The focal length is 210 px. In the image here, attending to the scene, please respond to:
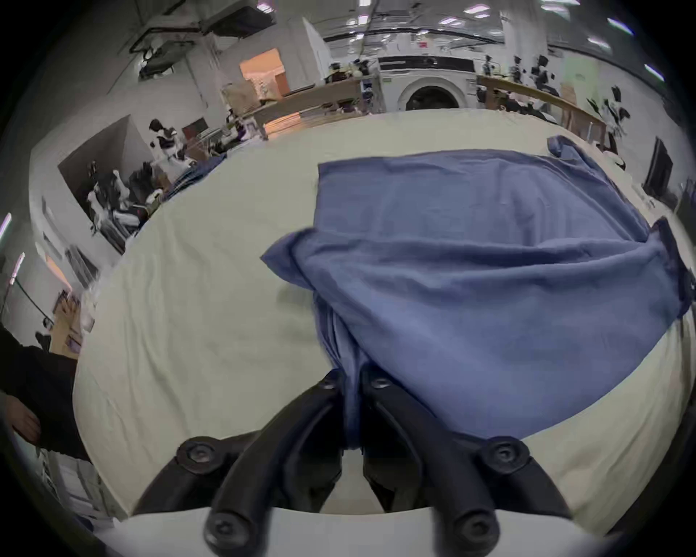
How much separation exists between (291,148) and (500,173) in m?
0.50

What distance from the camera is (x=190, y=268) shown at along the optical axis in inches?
9.14

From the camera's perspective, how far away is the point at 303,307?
0.15 metres

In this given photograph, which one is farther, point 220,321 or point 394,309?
point 220,321

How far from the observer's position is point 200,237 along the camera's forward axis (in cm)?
27.6

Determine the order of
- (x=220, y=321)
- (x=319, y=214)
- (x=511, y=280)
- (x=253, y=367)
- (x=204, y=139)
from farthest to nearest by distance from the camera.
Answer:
(x=204, y=139) > (x=319, y=214) > (x=220, y=321) > (x=253, y=367) > (x=511, y=280)

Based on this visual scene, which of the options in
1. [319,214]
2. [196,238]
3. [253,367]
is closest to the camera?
[253,367]

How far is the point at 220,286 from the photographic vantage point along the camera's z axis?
7.70 inches

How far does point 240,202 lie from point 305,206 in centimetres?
15.2

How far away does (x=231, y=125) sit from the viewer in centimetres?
94.2

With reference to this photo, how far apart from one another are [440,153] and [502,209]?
0.12 meters

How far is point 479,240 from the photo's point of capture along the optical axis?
142 mm

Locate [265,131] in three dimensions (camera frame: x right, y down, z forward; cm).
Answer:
(-62.8, -111.5, 121.8)

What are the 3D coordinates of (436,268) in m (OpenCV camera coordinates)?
(0.063, -0.007, 0.138)

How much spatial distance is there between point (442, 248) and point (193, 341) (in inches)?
9.32

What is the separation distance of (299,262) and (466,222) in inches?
5.68

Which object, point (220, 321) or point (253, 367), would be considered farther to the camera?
point (220, 321)

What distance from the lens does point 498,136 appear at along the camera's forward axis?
11.33 inches

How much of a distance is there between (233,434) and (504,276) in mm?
221

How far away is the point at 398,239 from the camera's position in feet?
0.49

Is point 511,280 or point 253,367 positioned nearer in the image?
point 511,280

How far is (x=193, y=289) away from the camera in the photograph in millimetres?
204

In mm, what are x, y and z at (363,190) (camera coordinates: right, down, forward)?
(16, -94, 205)
